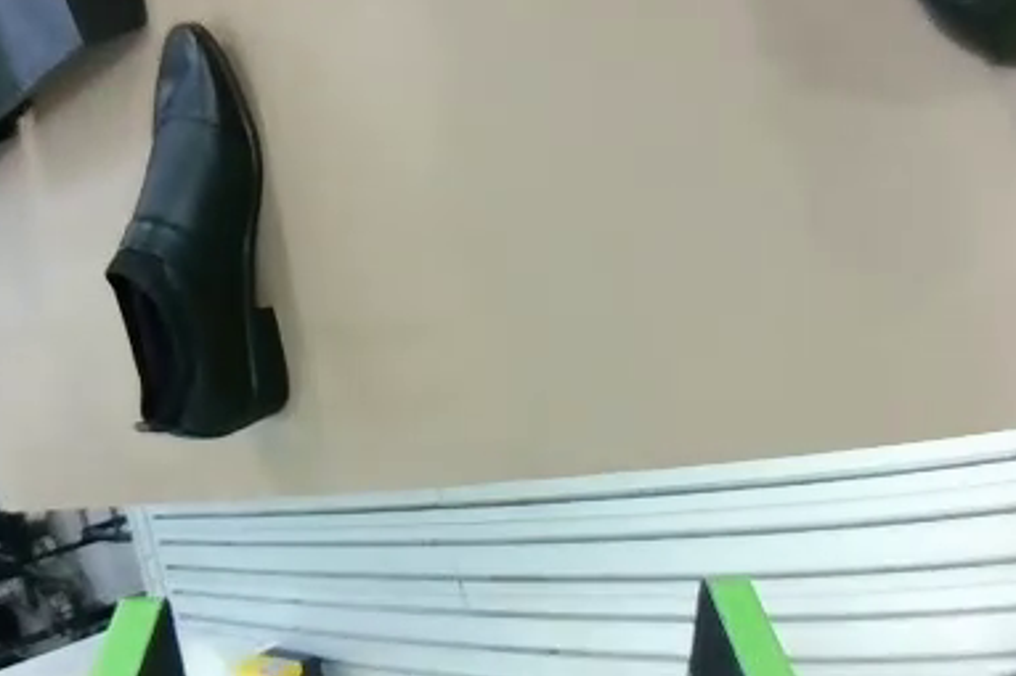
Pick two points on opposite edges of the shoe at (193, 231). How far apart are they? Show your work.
Physical size ≈ 8.5 cm
Opposite edges: (124, 240), (256, 224)
Size in the image = √((256 − 124)² + (240 − 224)²) = 133 px
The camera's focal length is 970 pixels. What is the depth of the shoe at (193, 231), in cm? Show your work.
Distance = focal length × physical size / size in the image = 970 × 8.5 / 133 = 62.0 cm
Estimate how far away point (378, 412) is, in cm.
58.8
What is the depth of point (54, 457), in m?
0.913
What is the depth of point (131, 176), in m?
0.727
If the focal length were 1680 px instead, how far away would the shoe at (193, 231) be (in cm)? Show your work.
Distance = focal length × physical size / size in the image = 1680 × 8.5 / 133 = 107.4 cm
